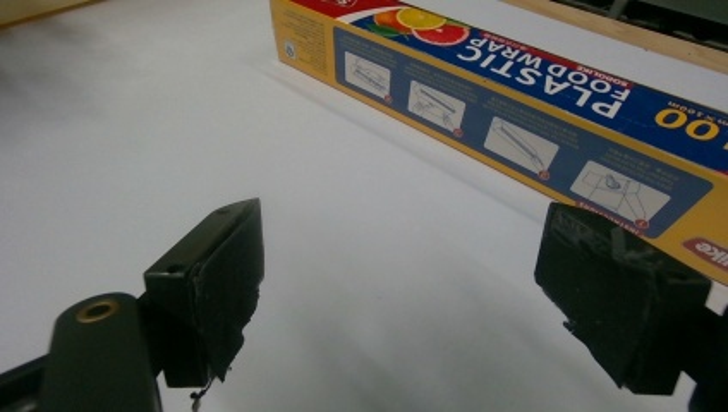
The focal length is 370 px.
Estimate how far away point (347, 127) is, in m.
0.24
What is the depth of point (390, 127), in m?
0.25
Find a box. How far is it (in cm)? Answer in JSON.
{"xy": [605, 141], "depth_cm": 17.1}
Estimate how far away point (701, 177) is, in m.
0.15
